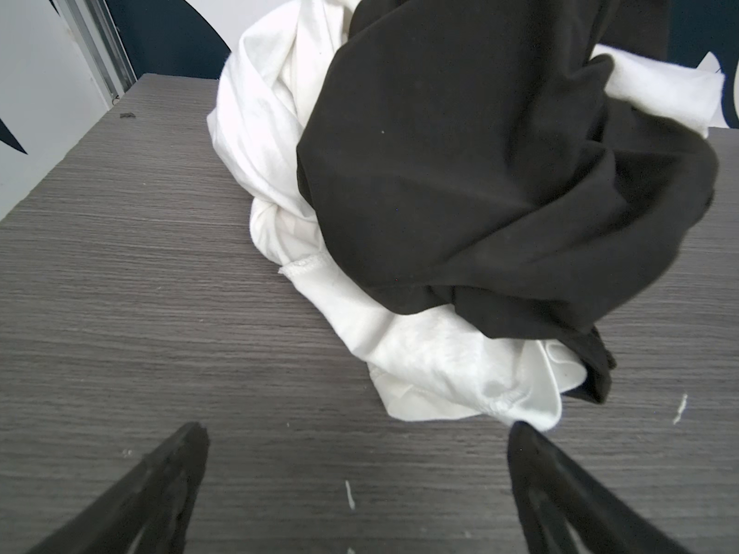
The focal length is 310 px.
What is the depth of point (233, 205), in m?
0.247
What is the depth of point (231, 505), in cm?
13.1
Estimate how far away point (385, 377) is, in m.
0.164
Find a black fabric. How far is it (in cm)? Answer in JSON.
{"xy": [505, 197], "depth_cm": 13.3}
